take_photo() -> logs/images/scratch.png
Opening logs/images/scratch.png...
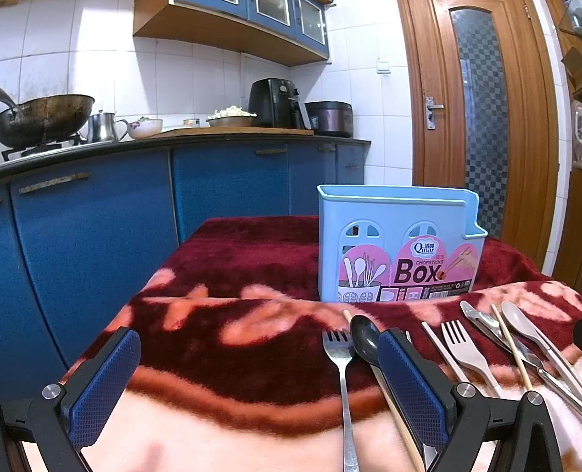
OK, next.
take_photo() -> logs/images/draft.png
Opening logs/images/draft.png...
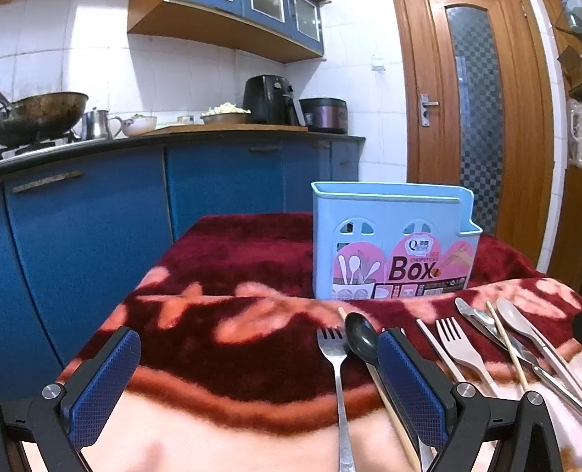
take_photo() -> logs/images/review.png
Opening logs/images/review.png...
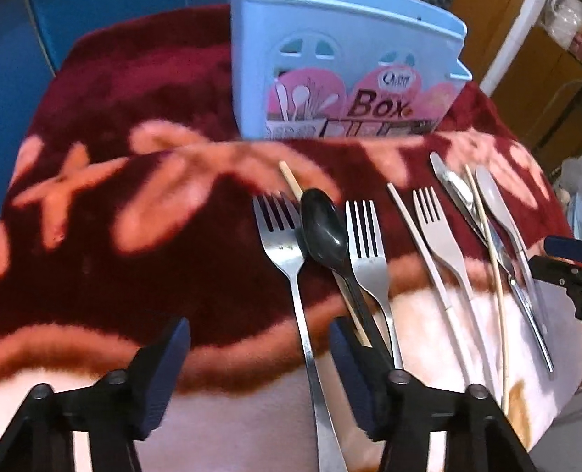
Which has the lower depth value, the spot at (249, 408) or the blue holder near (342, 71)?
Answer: spot at (249, 408)
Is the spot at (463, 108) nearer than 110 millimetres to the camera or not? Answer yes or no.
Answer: no
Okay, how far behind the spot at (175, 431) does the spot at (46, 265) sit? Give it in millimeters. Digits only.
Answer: 22
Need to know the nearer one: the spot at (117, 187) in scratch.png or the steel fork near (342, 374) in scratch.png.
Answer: steel fork near (342, 374) in scratch.png
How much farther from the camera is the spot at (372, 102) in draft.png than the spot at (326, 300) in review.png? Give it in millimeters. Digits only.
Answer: 1306
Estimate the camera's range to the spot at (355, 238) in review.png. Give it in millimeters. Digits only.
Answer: 160
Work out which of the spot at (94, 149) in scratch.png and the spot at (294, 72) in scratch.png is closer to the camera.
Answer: spot at (94, 149) in scratch.png
